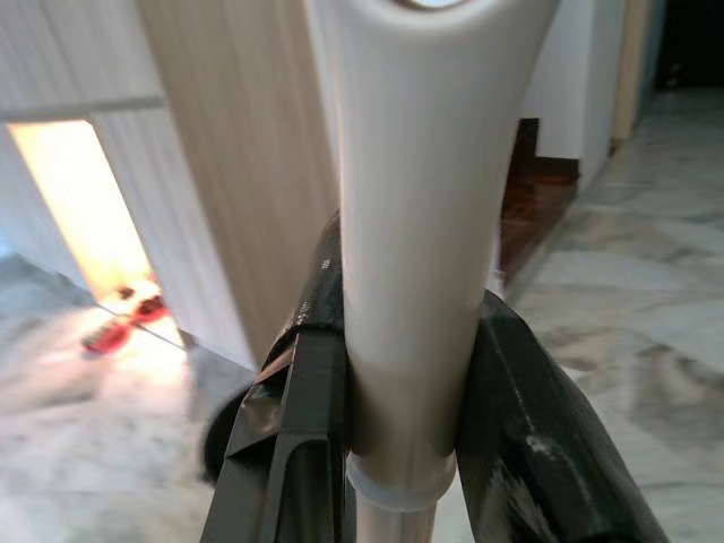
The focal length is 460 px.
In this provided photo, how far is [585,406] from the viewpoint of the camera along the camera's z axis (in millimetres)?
64

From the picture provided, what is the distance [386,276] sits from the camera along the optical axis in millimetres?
62

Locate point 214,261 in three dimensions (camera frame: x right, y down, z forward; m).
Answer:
(-0.359, -0.019, 1.085)

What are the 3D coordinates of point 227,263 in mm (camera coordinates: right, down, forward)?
(-326, -16, 1082)

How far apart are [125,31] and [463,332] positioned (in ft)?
3.503

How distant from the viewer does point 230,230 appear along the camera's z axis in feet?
3.517

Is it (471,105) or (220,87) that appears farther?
(220,87)

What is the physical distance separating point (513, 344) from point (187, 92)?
1.030 metres

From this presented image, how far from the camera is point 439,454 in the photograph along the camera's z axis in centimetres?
8.1

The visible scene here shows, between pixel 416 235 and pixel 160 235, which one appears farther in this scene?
pixel 160 235

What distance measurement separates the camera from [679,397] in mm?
1018

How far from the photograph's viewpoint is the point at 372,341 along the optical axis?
2.66 inches

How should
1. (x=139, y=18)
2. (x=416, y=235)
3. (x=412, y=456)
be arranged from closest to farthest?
(x=416, y=235) → (x=412, y=456) → (x=139, y=18)

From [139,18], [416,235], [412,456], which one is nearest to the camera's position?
[416,235]

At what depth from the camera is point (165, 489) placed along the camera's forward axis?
3.301 feet

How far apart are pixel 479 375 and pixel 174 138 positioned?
102.2cm

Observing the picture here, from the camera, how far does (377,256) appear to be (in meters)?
0.061

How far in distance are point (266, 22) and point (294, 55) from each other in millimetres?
103

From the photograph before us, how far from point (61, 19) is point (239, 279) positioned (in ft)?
2.224

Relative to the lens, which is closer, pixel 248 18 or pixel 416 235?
pixel 416 235

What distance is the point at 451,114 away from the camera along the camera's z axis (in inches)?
2.44

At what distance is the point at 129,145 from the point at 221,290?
1.306 ft

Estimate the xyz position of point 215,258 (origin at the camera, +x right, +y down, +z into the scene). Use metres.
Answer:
(-0.354, -0.026, 1.075)
